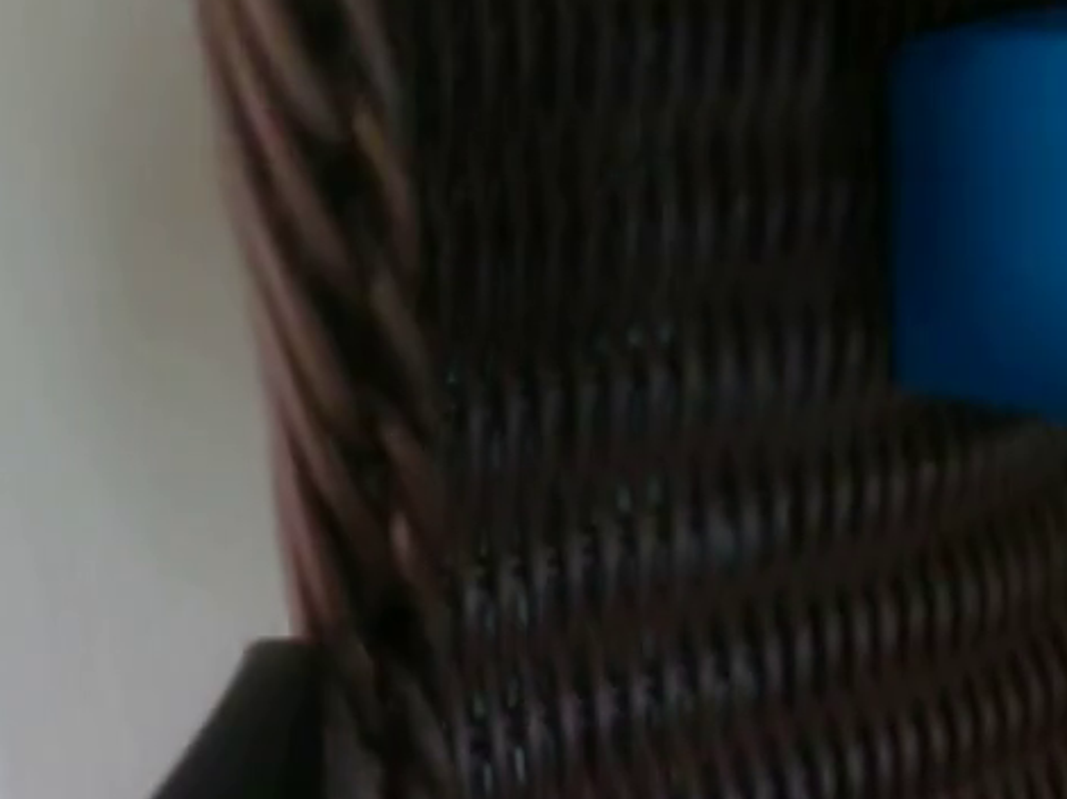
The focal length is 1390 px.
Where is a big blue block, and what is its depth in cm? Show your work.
Position in the image: (986, 216)
Edge pixels: (984, 26), (984, 402)
Size in the image = 402 - 26 = 376 px
Actual size ≈ 5.1 cm
Distance from the camera = focal length * actual size / size in the image = 1390 * 5.1 / 376 = 18.9 cm
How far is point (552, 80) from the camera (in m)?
0.182
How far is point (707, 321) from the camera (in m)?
0.197
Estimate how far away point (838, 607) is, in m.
0.214
